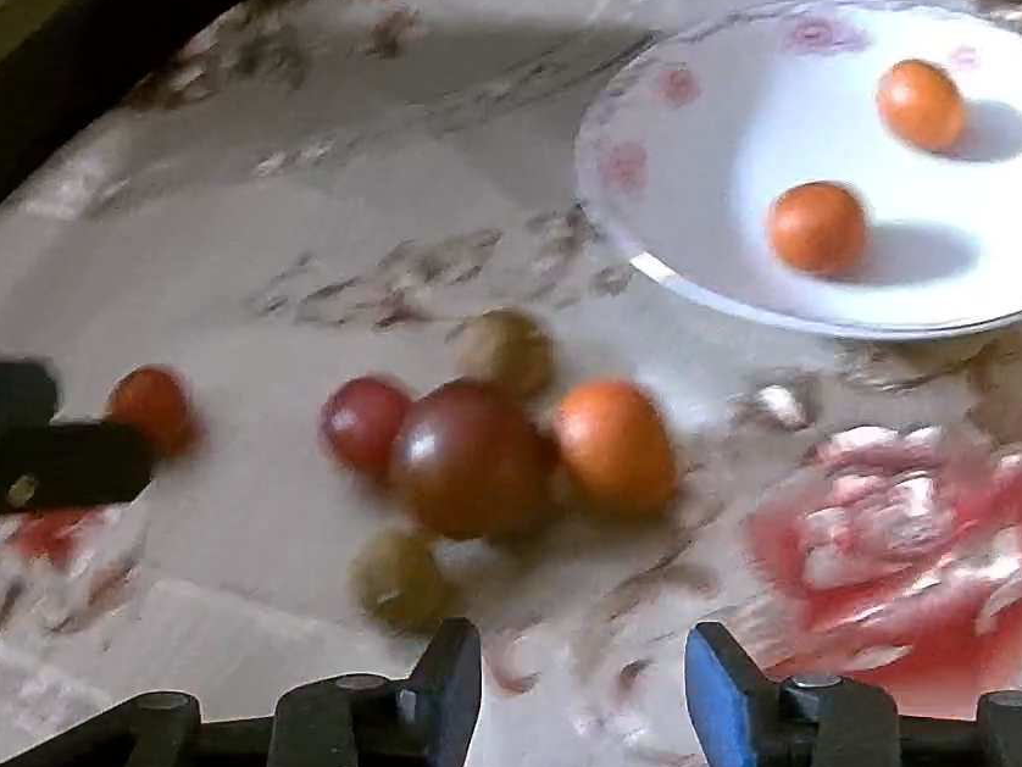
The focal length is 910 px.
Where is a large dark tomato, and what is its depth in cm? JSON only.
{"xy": [468, 463], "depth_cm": 21.9}
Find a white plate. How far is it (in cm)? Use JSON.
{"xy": [753, 105], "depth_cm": 32.7}
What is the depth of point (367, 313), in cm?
30.7
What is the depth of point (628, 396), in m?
0.23
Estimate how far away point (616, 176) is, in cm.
28.9
